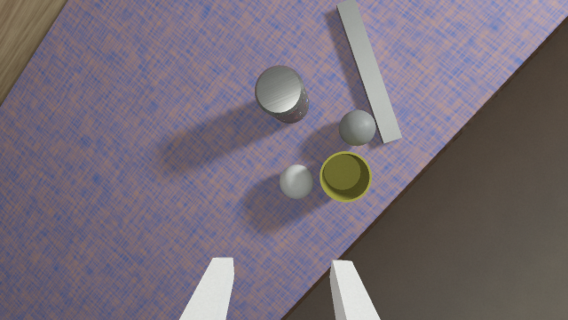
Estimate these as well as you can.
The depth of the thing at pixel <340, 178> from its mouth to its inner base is 0.08 m.
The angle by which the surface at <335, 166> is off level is 0 degrees.
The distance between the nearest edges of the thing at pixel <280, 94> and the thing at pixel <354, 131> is 0.06 m.
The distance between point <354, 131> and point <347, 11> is 0.20 m.
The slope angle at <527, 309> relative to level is 90 degrees.
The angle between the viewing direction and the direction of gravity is 9 degrees.
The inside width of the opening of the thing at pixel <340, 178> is 0.07 m.
